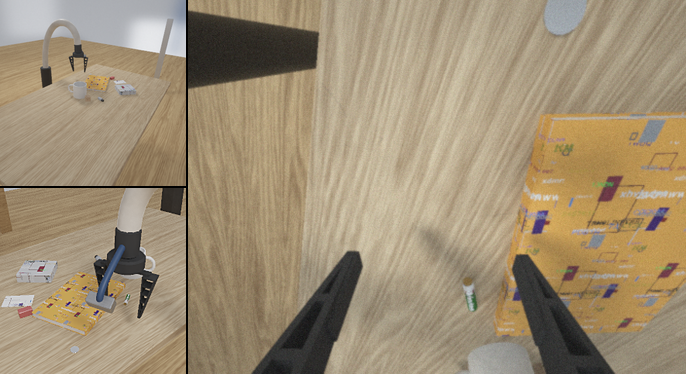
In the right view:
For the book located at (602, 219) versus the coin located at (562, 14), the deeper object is the book.
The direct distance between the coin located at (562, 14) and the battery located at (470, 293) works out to 21.7 cm.
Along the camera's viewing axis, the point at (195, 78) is 27.8 cm out.
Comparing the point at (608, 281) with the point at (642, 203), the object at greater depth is the point at (608, 281).
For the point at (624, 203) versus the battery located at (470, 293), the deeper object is the battery located at (470, 293).
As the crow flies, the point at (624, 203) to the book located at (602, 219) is 1.7 cm.
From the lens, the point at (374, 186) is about 16.1 cm away.
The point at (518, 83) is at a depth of 12.7 cm.
